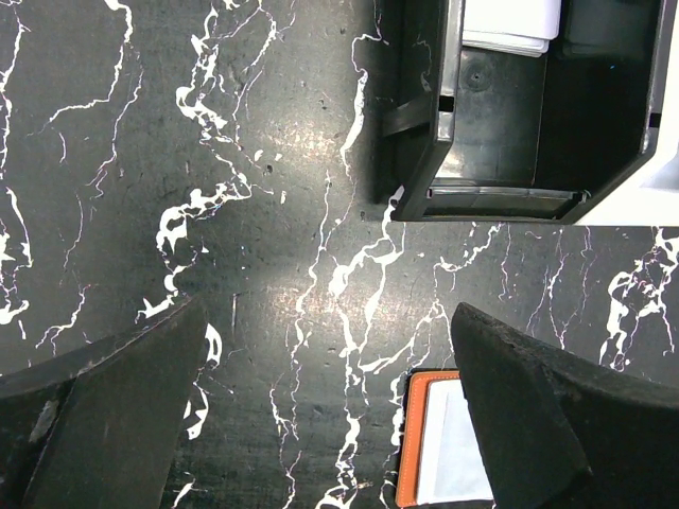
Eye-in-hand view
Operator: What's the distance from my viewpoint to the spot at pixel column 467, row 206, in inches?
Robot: 9.2 in
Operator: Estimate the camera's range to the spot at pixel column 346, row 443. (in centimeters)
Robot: 28.8 cm
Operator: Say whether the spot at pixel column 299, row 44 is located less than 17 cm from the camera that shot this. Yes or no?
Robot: no
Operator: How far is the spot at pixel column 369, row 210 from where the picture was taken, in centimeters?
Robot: 26.4 cm
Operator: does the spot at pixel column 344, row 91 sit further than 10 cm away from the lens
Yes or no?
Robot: yes
